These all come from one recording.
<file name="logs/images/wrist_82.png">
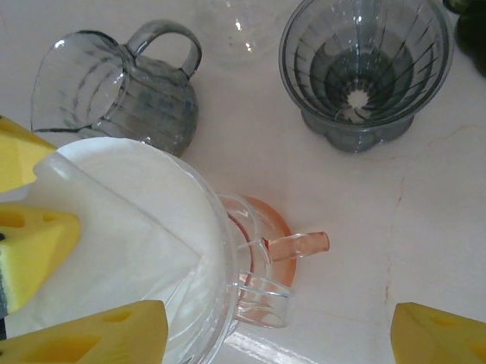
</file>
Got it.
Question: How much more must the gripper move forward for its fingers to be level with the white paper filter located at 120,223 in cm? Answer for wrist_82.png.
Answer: about 4.9 cm

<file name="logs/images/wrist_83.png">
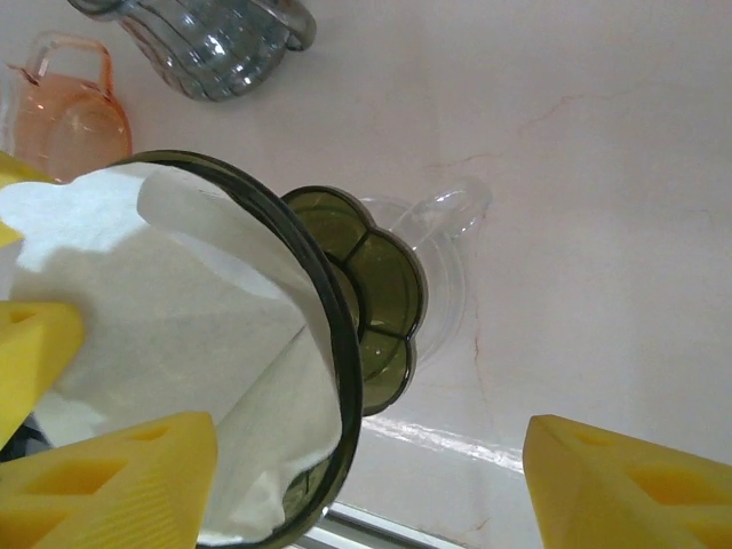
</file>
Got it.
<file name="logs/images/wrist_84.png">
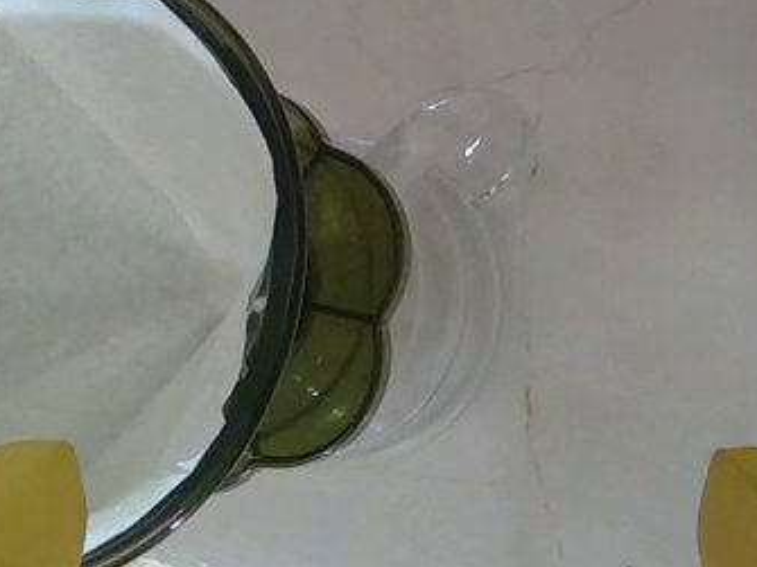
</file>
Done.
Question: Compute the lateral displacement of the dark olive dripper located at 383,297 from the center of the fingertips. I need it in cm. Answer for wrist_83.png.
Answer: right by 0.5 cm

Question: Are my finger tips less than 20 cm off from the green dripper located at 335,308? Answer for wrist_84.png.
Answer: yes

